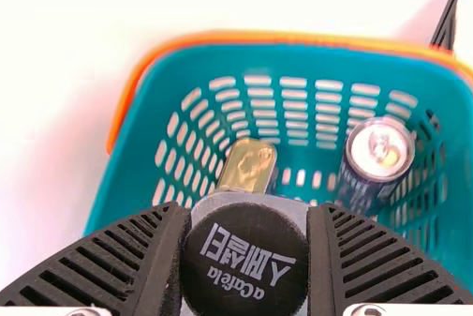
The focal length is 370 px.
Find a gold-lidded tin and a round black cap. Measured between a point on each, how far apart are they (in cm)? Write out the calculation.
Gold-lidded tin: at (250, 166), depth ~ 41.9 cm
Round black cap: at (243, 262), depth ~ 10.5 cm
Gap in the image plane ~ 4.2 cm
Depth gap = 41.9 - 10.5 = 31.4 cm
Distance = sqrt(gap in the image plane**2 + depth gap**2) = sqrt(4.2**2 + 31.4**2) = 31.7 cm
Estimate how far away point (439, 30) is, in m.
0.39
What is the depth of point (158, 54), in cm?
30.0
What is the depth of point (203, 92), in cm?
35.2
